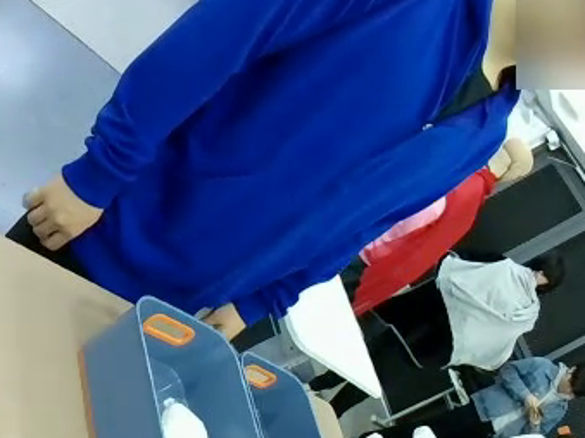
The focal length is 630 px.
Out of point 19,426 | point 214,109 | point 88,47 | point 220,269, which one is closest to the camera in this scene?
point 19,426

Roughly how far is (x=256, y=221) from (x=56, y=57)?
232.4cm

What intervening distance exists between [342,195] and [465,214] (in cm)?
200.1

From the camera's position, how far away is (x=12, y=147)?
2093mm

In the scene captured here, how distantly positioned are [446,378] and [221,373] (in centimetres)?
416.7

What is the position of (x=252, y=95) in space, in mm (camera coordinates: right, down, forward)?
(-45, -146, 732)

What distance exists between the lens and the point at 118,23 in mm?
3533

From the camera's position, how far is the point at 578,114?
5.184m

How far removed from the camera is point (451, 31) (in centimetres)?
69.6

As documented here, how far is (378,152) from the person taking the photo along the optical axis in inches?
30.10

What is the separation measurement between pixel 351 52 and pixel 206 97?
0.555ft

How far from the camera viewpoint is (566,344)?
14.973 feet

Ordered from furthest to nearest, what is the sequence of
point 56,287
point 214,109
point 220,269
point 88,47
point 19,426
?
1. point 88,47
2. point 220,269
3. point 214,109
4. point 56,287
5. point 19,426

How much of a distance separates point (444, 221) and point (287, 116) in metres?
2.010

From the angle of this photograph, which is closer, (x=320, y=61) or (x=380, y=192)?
(x=320, y=61)

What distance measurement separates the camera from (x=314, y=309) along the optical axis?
165.1cm

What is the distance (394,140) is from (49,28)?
8.491 feet

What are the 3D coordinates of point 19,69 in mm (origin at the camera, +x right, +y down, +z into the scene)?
(-1101, -645, 2381)

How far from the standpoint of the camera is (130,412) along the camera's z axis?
1.864 feet

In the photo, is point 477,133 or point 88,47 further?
point 88,47

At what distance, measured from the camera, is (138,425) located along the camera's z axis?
556mm

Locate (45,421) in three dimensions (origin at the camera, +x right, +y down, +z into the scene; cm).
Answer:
(-23.4, 19.0, 54.0)

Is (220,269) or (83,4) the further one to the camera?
(83,4)
